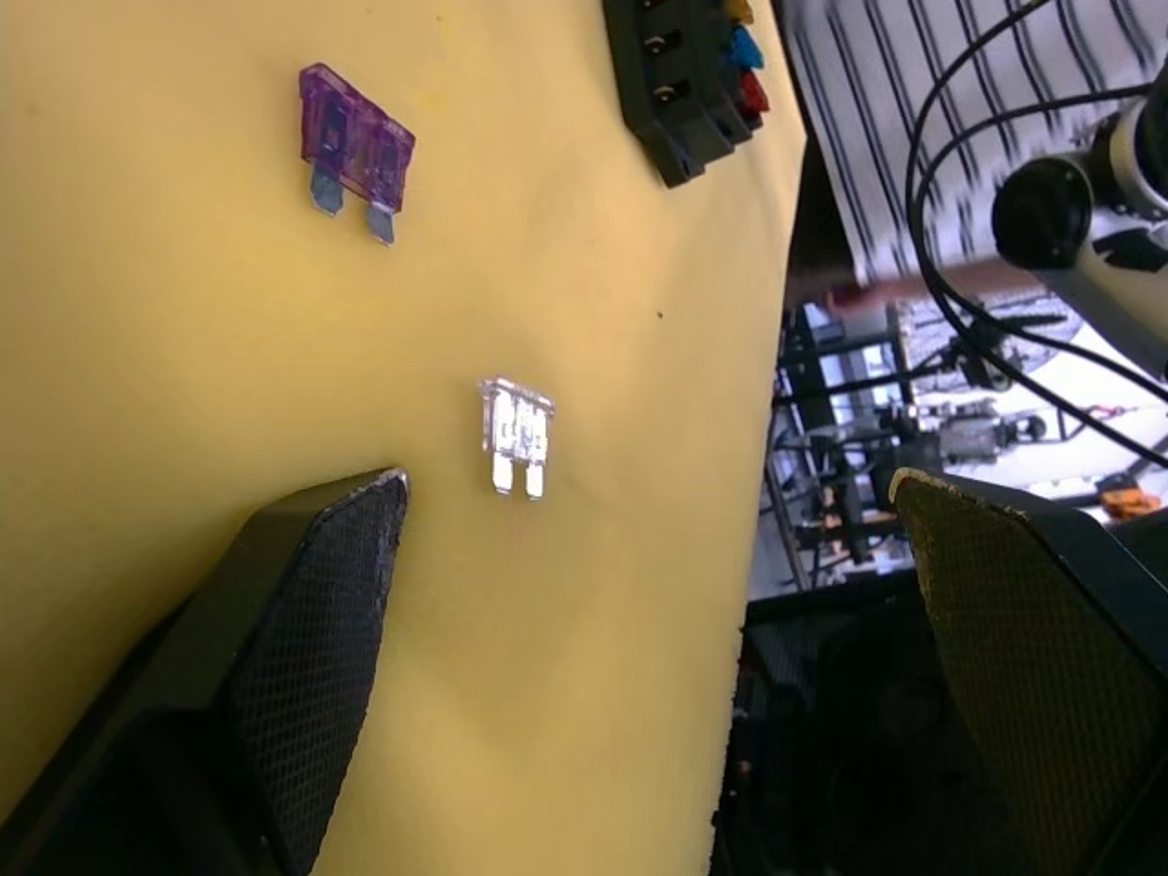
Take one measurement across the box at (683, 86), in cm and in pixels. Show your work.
Actual span: about 3.6 cm
Edges: (619, 96), (740, 79)
Span in the image = sqrt((740 - 619)^2 + (96 - 79)^2) = 122 px
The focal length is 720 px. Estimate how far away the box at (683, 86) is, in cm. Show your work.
Distance = focal length * actual span / span in the image = 720 * 3.6 / 122 = 21.2 cm
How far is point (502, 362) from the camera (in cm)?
12.6
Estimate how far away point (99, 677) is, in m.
0.065
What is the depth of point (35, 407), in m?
0.064
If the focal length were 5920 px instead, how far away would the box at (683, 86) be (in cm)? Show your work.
Distance = focal length * actual span / span in the image = 5920 * 3.6 / 122 = 174.7 cm
